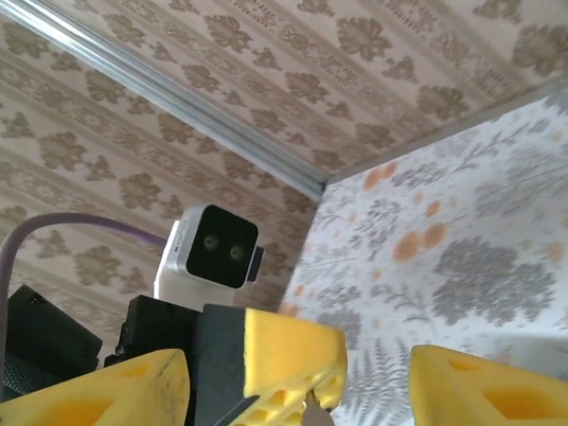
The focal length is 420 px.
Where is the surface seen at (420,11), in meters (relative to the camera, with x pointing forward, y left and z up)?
(0.427, -0.143, 0.213)

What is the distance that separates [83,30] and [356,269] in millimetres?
592

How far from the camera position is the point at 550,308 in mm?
302

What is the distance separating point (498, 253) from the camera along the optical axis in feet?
1.21

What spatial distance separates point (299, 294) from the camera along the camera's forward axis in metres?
0.67

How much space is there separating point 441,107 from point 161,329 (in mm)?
479

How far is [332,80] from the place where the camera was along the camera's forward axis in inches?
22.85

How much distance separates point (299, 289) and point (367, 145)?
0.27 metres

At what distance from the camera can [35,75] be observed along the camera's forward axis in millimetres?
677

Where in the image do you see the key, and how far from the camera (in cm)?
(316,418), 15.7 cm

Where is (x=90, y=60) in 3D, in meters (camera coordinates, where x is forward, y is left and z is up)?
(0.711, 0.333, 0.262)

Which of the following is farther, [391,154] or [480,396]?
[391,154]

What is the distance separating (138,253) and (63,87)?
0.30 m

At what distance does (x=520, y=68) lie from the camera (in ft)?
1.44

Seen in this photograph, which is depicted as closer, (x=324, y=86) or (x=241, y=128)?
(x=324, y=86)

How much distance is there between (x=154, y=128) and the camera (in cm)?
74.7

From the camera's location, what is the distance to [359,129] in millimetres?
661

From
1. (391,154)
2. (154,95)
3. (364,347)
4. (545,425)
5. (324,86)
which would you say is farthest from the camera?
(154,95)
